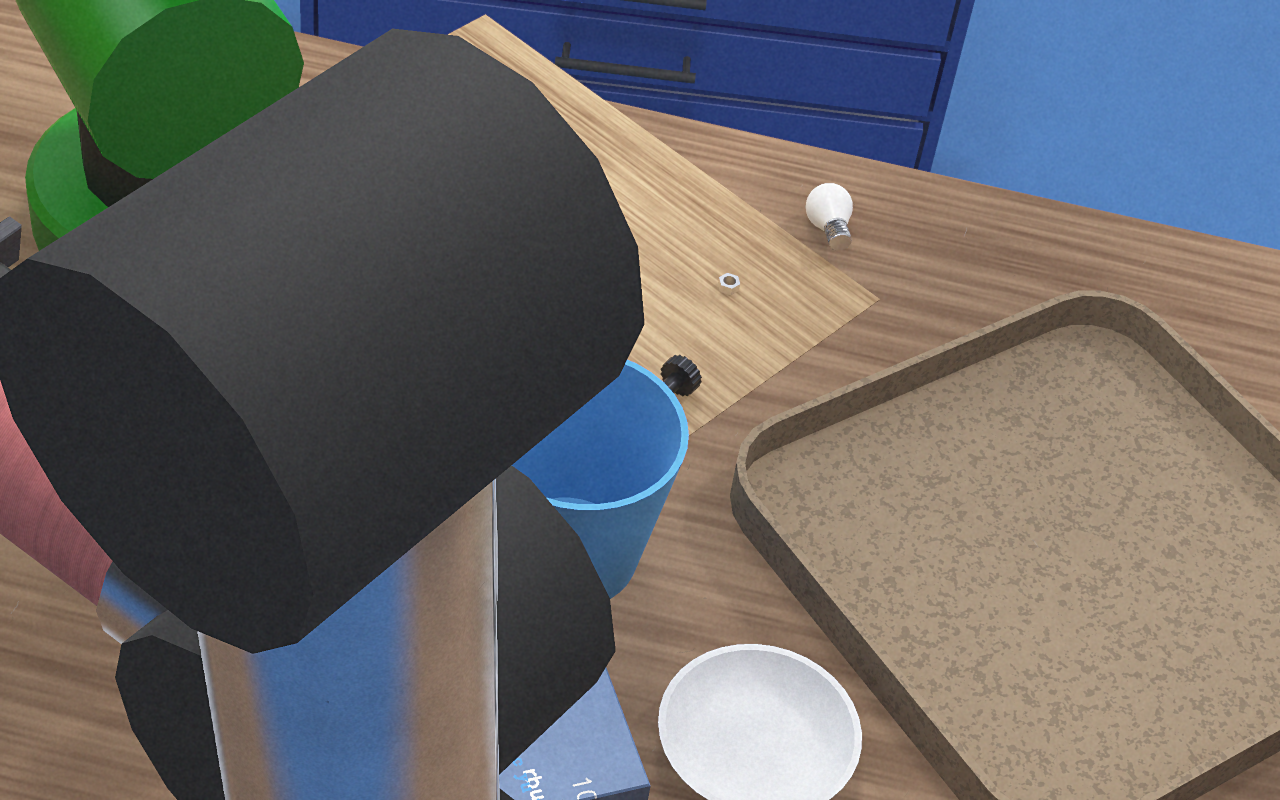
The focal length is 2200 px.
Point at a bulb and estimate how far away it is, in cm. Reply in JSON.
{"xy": [831, 213], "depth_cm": 110.8}
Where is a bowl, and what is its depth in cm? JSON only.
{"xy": [759, 726], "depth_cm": 91.2}
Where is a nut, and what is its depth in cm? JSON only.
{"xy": [729, 280], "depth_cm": 109.1}
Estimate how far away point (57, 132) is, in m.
1.07
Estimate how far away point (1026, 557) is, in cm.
98.9
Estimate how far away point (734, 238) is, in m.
1.11
